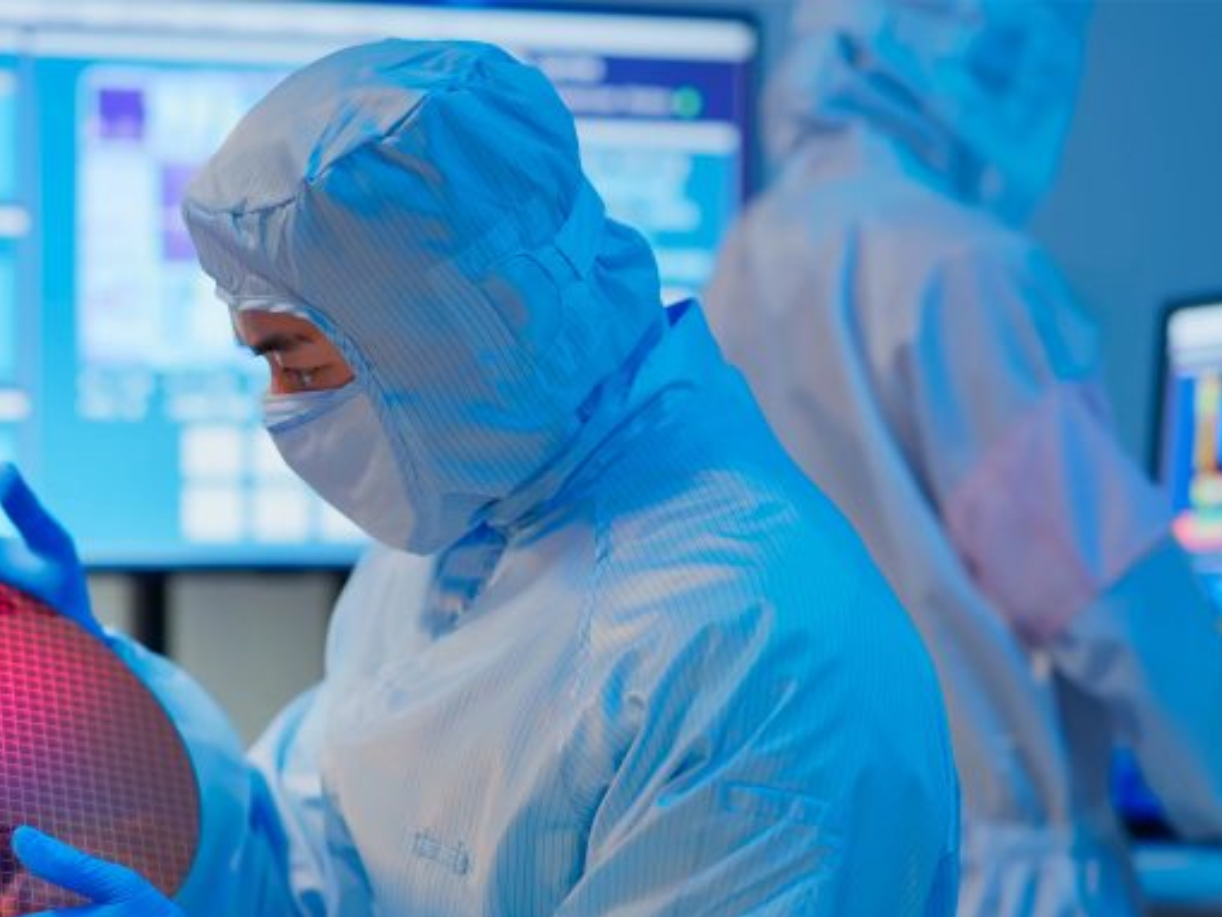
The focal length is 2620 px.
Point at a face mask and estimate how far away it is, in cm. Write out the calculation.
Pixel: (356, 466)
Opposite edges: (270, 394), (440, 548)
Apparent size = √((440 - 270)² + (548 - 394)²) = 229 px
Real size ≈ 12.5 cm
Distance from the camera = focal length × real size / apparent size = 2620 × 12.5 / 229 = 143.0 cm
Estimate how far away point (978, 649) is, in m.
1.948
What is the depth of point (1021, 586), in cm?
193.7
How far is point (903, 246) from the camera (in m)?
1.958
